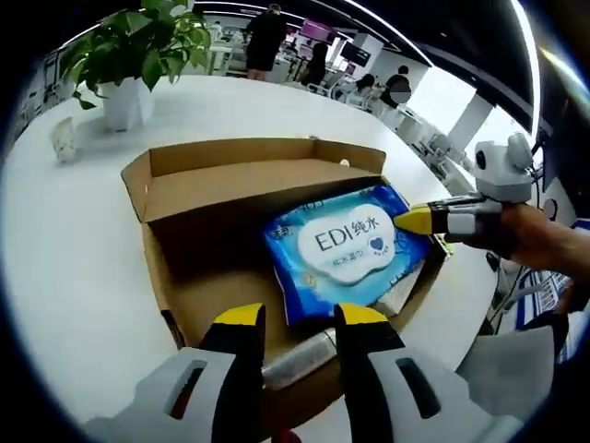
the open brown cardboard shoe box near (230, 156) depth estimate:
27 centimetres
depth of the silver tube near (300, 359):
13 centimetres
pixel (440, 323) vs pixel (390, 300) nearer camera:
pixel (390, 300)
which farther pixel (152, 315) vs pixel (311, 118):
pixel (311, 118)
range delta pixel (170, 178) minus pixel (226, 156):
-7 centimetres
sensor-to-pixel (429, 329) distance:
23 centimetres
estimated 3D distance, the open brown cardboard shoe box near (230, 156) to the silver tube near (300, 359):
27 centimetres
